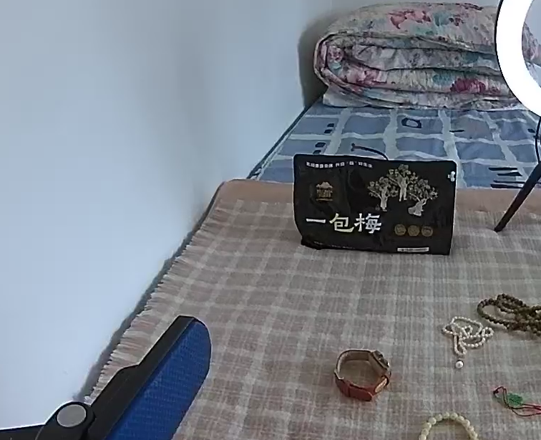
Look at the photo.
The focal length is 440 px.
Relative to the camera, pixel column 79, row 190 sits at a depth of 0.49 m.
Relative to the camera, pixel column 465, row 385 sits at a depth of 0.41 m.
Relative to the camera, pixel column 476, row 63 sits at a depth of 1.19 m.
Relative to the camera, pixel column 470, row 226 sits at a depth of 0.67 m.
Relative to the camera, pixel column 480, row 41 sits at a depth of 1.13 m.
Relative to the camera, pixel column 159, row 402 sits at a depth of 0.09 m.
